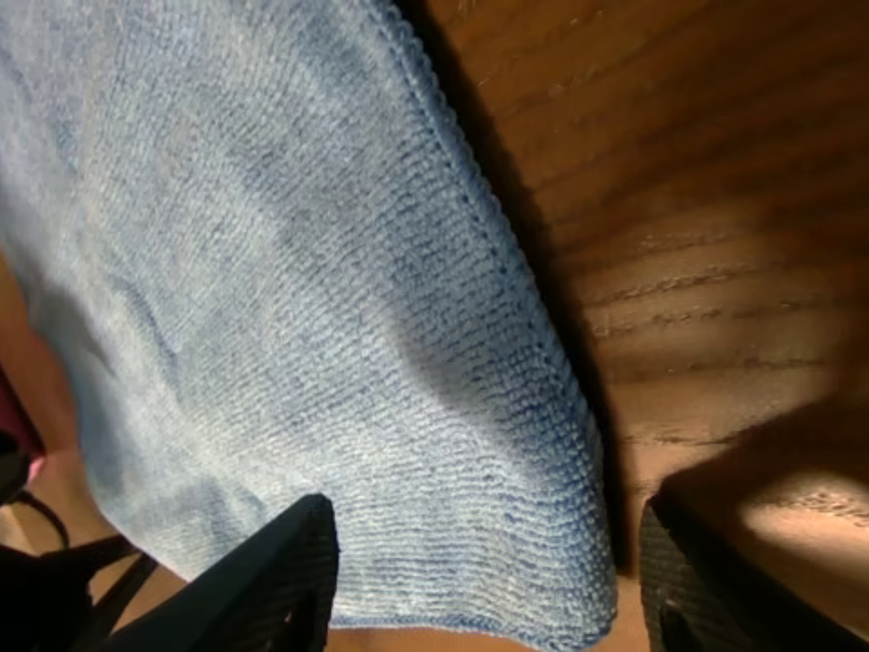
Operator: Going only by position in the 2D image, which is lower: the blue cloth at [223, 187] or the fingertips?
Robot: In the 2D image, the fingertips appear lower than the blue cloth at [223, 187].
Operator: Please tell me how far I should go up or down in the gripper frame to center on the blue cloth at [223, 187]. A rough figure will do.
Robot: The gripper should go 4 centimetres up.
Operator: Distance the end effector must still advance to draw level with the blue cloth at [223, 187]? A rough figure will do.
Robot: Something like 7 centimetres.
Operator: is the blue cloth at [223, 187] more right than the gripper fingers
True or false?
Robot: false
